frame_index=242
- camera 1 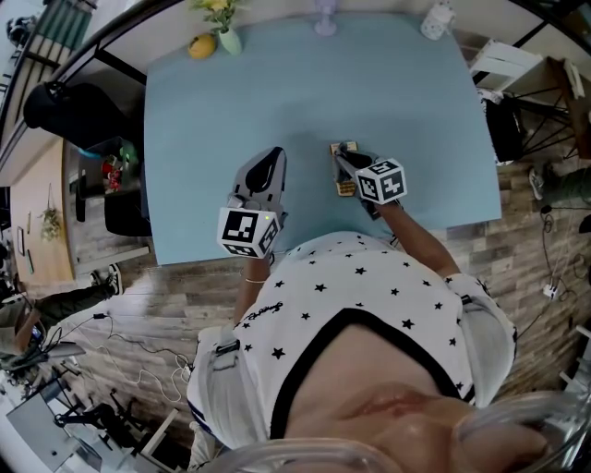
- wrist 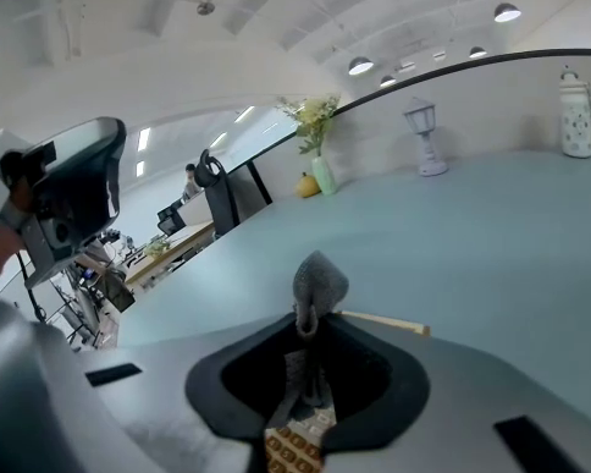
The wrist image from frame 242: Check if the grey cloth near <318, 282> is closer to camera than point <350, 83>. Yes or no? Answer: yes
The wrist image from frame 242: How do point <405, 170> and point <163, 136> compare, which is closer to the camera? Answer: point <405, 170>
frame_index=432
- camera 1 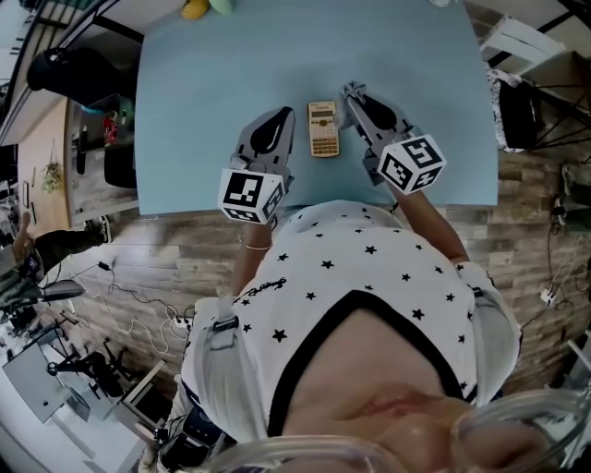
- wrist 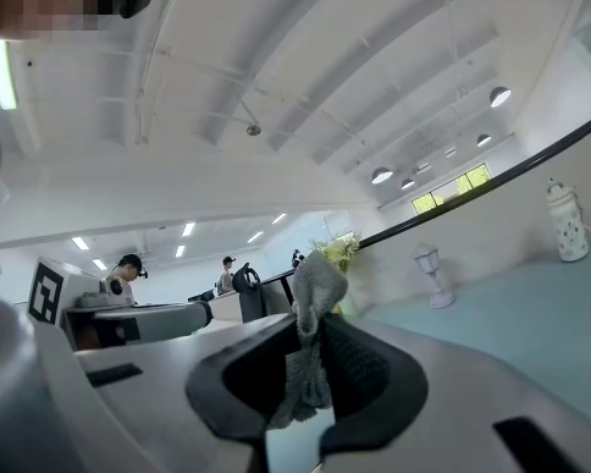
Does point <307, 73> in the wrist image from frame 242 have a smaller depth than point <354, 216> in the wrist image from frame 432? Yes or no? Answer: yes
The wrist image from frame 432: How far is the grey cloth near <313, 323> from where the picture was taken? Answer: 101 millimeters
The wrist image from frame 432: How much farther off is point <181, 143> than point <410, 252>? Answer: 2052 millimeters
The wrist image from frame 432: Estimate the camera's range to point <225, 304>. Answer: 1785 millimeters
